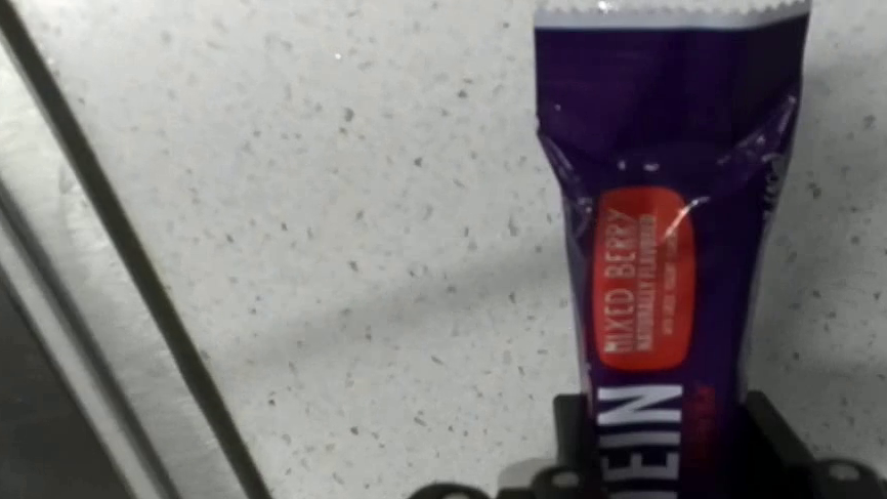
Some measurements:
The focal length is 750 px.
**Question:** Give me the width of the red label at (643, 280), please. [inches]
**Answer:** My estimate is 0.7 inches.

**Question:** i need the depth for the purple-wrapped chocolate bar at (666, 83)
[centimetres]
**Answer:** 12.3 centimetres from the camera.

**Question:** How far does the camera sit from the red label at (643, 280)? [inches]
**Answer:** The camera is 5.4 inches from the red label at (643, 280).

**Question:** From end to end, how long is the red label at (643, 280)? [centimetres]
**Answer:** I'd say 3.5 centimetres.

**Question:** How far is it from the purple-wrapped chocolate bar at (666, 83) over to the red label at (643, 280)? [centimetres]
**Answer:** Approximately 3.4 centimetres.

